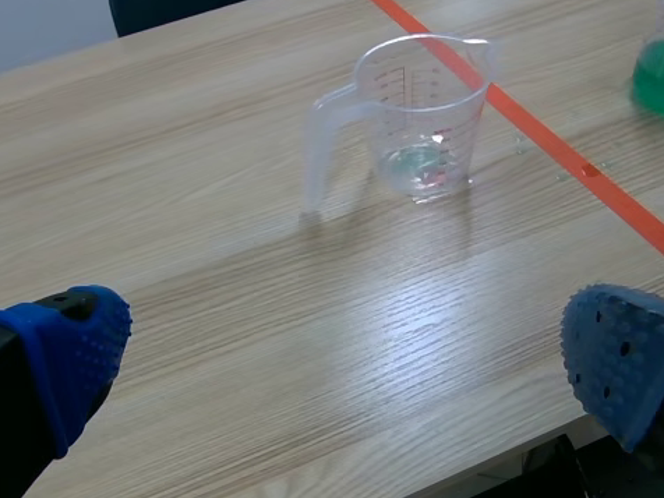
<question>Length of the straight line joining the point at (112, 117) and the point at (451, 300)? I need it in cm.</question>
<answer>Close to 37.3 cm.</answer>
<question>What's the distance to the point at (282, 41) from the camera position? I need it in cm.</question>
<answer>59.7 cm from the camera.</answer>
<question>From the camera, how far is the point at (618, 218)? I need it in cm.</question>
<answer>Estimated at 38.9 cm.</answer>
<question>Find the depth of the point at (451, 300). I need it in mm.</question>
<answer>About 352 mm from the camera.</answer>
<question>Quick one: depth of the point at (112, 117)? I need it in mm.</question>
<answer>Maybe 527 mm.</answer>
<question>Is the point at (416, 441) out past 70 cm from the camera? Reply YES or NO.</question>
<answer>NO</answer>
